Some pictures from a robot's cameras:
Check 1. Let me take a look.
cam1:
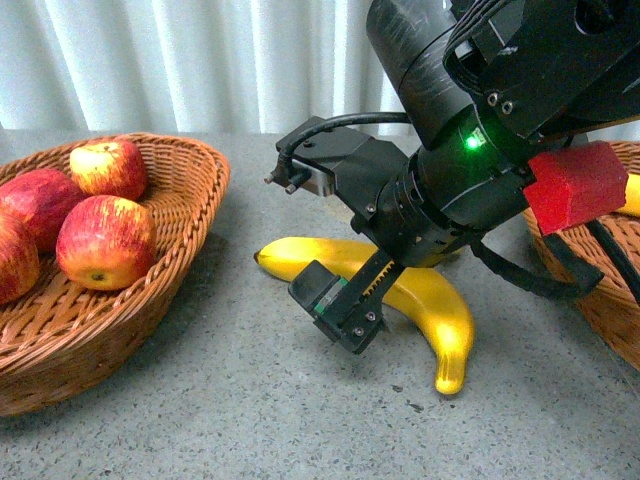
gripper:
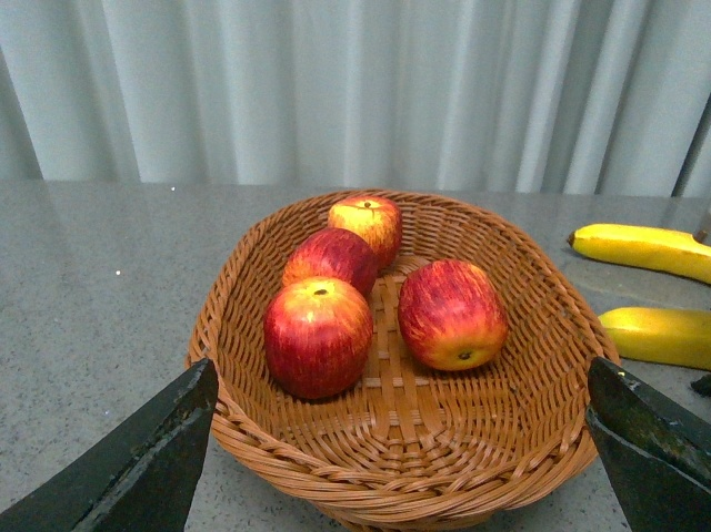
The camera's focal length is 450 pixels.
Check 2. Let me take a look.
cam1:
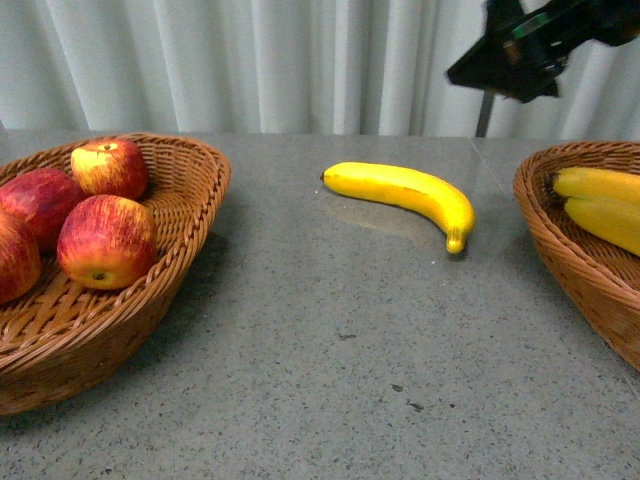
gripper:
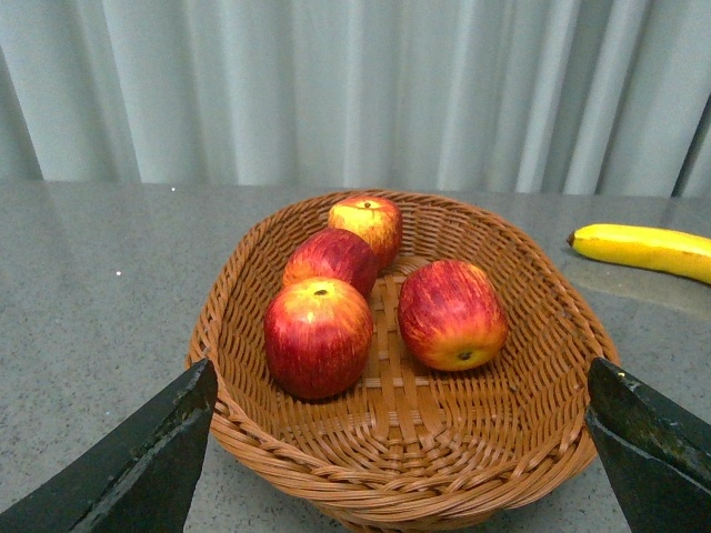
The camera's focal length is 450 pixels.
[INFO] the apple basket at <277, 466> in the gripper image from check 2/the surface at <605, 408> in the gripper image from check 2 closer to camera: the surface at <605, 408> in the gripper image from check 2
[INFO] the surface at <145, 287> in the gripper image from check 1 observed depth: 41.3 cm
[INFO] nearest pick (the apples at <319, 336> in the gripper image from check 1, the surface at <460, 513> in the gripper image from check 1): the surface at <460, 513> in the gripper image from check 1
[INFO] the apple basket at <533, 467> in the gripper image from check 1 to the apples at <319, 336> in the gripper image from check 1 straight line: 12.5 cm
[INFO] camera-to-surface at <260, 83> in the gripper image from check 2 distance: 61.1 cm
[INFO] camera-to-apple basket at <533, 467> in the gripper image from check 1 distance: 17.4 cm
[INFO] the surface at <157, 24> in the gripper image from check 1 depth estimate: 58.5 cm
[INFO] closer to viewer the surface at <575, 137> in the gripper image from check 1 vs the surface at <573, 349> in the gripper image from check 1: the surface at <573, 349> in the gripper image from check 1
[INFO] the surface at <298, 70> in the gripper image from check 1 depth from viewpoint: 62.5 cm
